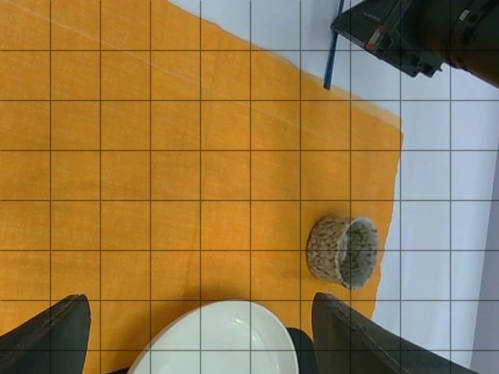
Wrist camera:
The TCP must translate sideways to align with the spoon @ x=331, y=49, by 12.8 centimeters right.
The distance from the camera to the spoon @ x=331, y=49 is 46.1 centimeters.
